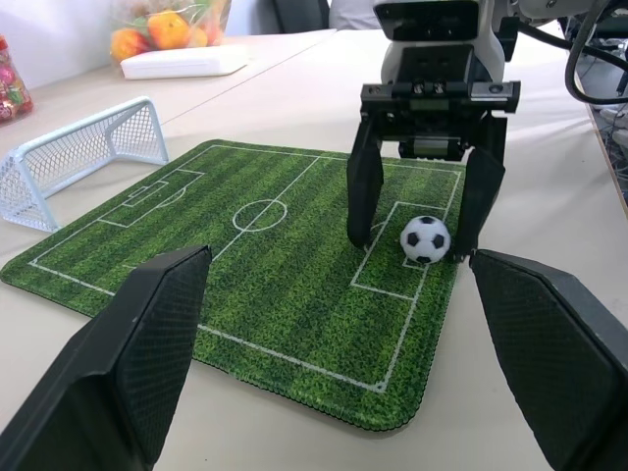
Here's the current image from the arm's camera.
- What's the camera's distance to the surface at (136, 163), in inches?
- about 13.4 in
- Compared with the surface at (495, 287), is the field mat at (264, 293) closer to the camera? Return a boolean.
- false
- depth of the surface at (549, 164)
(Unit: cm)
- about 26.7 cm
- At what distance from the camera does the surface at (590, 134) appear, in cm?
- about 30.2 cm
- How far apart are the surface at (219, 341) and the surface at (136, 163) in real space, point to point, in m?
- about 0.240 m
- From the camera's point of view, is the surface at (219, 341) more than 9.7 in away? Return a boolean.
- false
